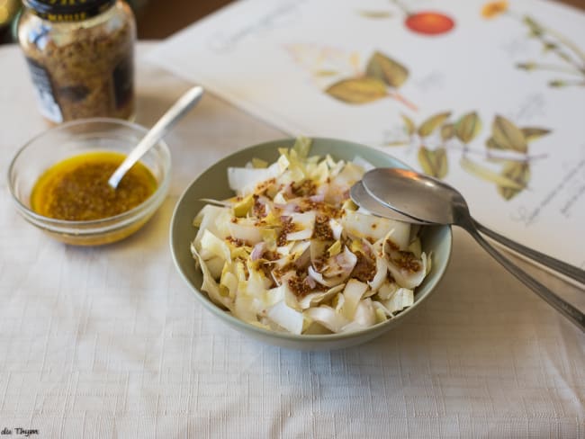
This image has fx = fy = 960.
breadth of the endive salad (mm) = 149
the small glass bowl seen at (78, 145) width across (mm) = 118
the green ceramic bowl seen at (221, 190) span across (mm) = 176
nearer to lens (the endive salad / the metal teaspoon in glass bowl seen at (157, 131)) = endive salad
